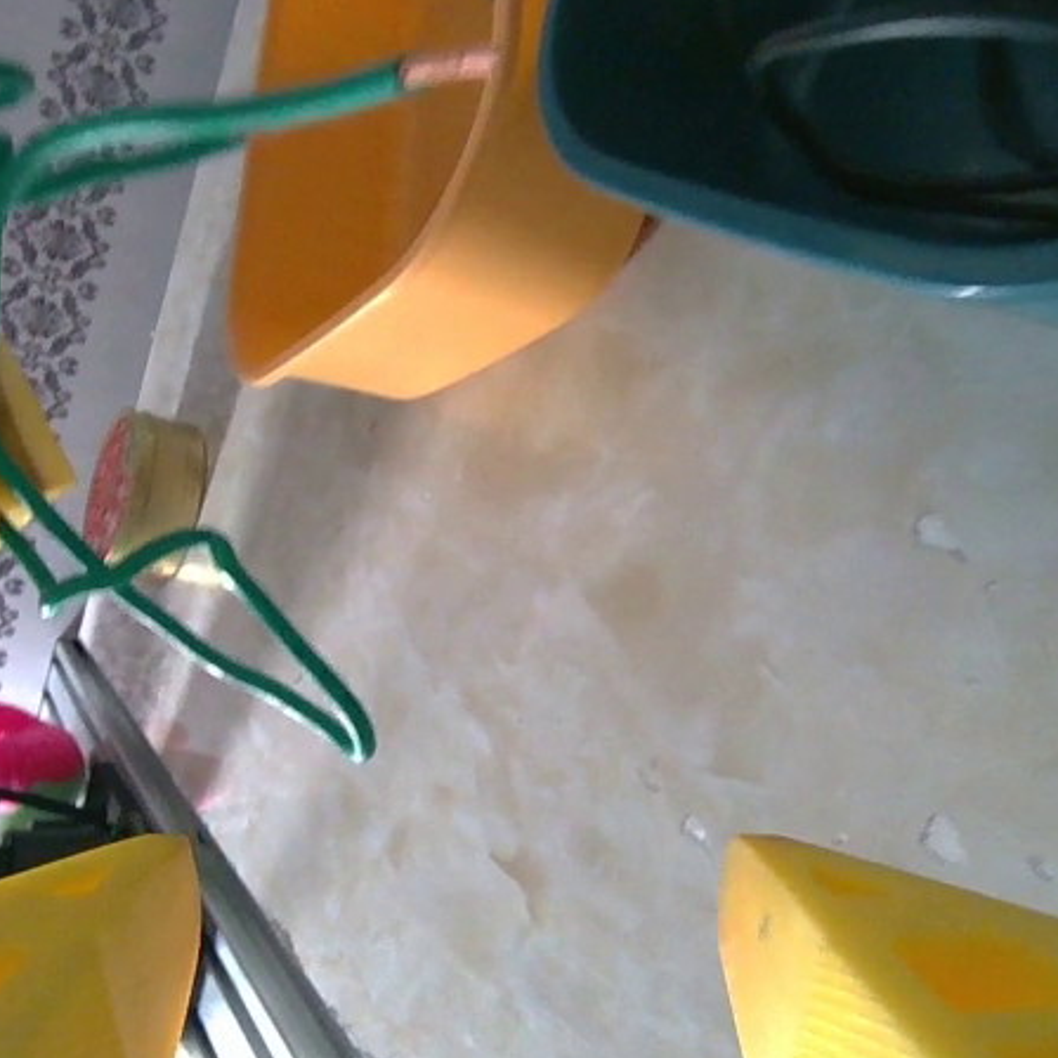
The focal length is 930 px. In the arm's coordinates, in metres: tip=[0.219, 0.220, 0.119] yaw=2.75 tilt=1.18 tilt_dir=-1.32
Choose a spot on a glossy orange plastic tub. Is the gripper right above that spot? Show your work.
Glossy orange plastic tub: at (371, 303)
Going straight down, the gripper lands at: (1001, 887)
Offset right in the image ~ -0.092 m
Offset up in the image ~ 0.141 m
Image right, in the arm's axes = (cos(yaw), sin(yaw)) = (cos(2.75), sin(2.75)) = (-0.924, 0.382)
Image up, in the arm's axes = (-sin(yaw), cos(yaw)) = (-0.382, -0.924)
Move = offset right * image right + offset up * image up = -0.092 * (-0.924, 0.382) + 0.141 * (-0.382, -0.924) = (0.031, -0.165) m
New position = tip + move = (0.219, 0.220) + (0.031, -0.165) = (0.250, 0.055) m
Distance to move = sqrt(0.031**2 + (-0.165)**2) = 0.168 m
Lined up (within 0.02 m)? 0.168 >= 0.02, so no
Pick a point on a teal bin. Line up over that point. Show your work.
Teal bin: at (655, 119)
Going straight down, the gripper lands at: (1001, 887)
Offset right in the image ~ -0.015 m
Offset up in the image ~ 0.152 m
Image right, in the arm's axes = (cos(yaw), sin(yaw)) = (cos(2.75), sin(2.75)) = (-0.924, 0.382)
Image up, in the arm's axes = (-sin(yaw), cos(yaw)) = (-0.382, -0.924)
Move = offset right * image right + offset up * image up = -0.015 * (-0.924, 0.382) + 0.152 * (-0.382, -0.924) = (-0.044, -0.146) m
New position = tip + move = (0.219, 0.220) + (-0.044, -0.146) = (0.175, 0.074) m
Distance to move = sqrt((-0.044)**2 + (-0.146)**2) = 0.152 m
Lined up before moving (within 0.02 m)? 0.152 >= 0.02, so no
